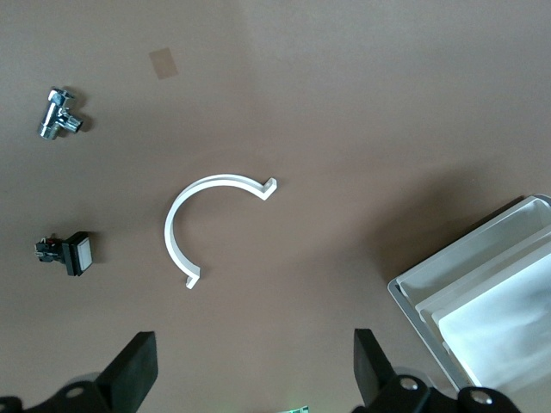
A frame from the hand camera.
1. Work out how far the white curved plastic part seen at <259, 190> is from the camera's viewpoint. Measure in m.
Looks like 0.432 m.
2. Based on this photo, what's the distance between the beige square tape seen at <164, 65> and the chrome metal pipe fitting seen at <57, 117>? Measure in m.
About 0.132 m apart.
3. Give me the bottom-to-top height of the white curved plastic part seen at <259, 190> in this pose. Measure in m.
Its top is 0.021 m up.
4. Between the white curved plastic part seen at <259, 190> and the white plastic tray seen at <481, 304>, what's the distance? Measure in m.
It's about 0.307 m.
